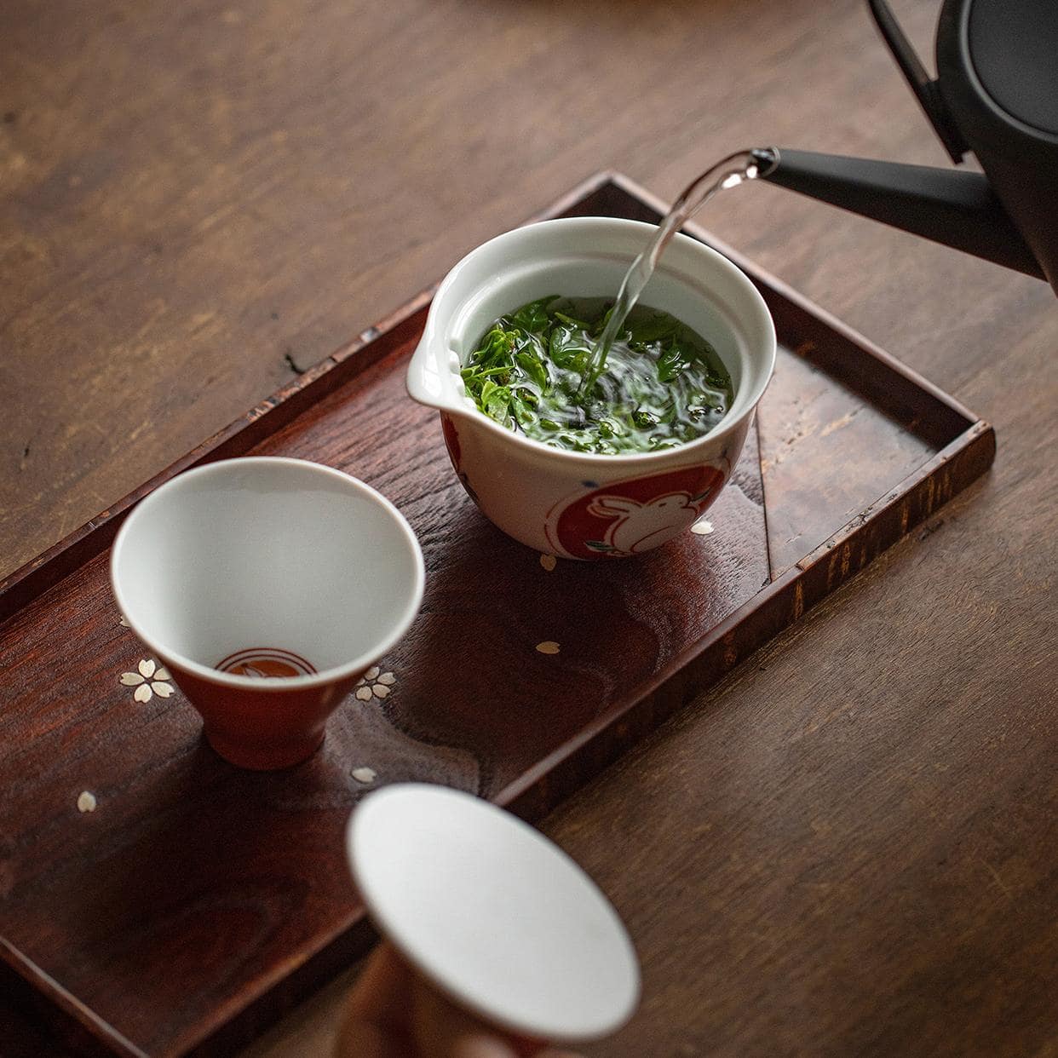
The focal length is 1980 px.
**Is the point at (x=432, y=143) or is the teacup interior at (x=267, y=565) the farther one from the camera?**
point at (x=432, y=143)

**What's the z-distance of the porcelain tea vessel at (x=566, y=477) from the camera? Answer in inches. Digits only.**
19.9

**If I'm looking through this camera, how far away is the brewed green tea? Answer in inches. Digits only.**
21.5

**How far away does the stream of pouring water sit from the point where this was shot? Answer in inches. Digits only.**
21.2

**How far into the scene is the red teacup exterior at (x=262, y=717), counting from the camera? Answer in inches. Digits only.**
18.9

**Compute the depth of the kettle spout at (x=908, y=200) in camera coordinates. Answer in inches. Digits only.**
20.9

